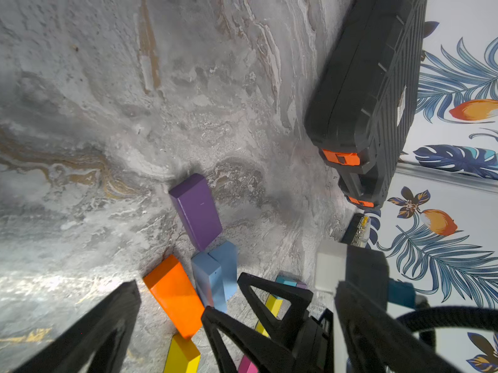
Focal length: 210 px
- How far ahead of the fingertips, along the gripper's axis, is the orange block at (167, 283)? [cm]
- Approx. 5.2 cm
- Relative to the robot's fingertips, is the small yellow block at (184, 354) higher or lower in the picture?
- Lower
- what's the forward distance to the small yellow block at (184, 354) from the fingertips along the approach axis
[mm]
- Approx. 39 mm
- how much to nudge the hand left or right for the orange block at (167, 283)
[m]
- Left 0.056 m
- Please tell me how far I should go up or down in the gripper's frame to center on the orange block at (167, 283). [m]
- Down 0.060 m
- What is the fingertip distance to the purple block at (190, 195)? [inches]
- Approx. 3.4 in
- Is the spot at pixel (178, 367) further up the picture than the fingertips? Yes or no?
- No
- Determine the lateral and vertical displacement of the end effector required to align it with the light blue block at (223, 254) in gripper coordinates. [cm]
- Left 1.3 cm / down 7.6 cm
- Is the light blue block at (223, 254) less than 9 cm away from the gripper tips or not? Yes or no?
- No
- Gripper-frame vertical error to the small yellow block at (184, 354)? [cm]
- Down 13.3 cm
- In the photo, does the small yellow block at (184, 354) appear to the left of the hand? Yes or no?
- Yes
